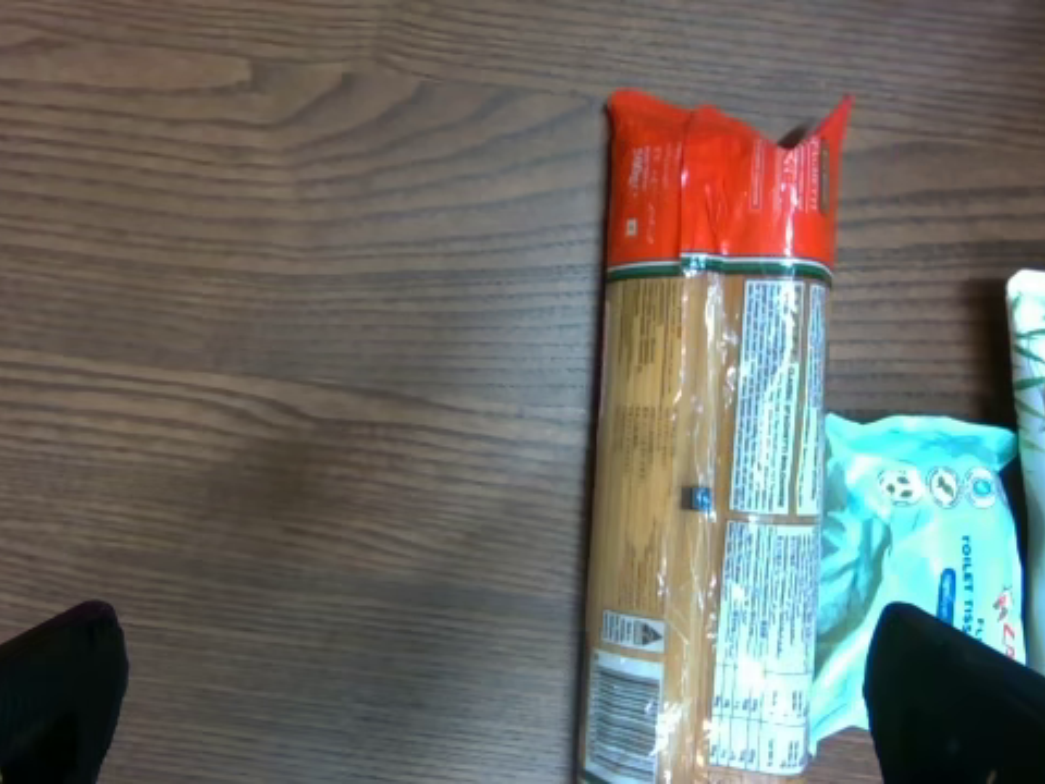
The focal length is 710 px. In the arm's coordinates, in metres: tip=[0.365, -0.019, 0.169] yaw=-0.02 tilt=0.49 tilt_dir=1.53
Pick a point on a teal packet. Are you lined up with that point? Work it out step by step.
Teal packet: at (919, 534)
Spot straight below the gripper: (477, 495)
Error right in the picture: about 0.152 m
Error up in the picture: about -0.010 m
Picture right, in the arm's axes = (cos(yaw), sin(yaw)) = (cos(-0.02), sin(-0.02)) = (1.000, -0.020)
Picture up, in the arm's axes = (-sin(yaw), cos(yaw)) = (0.020, 1.000)
Move = error right * picture right + error up * picture up = 0.152 * (1.000, -0.020) + (-0.010) * (0.020, 1.000) = (0.152, -0.013) m
Goal = tip + move = (0.365, -0.019) + (0.152, -0.013) = (0.517, -0.032) m
Distance to move = sqrt(0.152^2 + (-0.013)^2) = 0.153 m
Lined up (within 0.02 m)? 0.153 >= 0.02, so no
